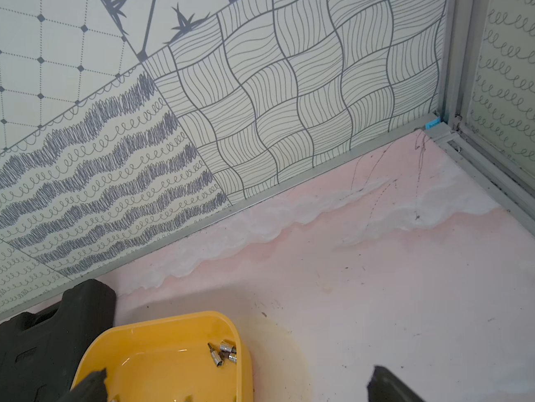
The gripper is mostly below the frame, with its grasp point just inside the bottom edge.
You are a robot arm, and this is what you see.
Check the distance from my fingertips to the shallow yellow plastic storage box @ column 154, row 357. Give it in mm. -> approx 357 mm
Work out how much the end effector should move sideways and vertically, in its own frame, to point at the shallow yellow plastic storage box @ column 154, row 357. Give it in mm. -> 120 mm left, then 255 mm down
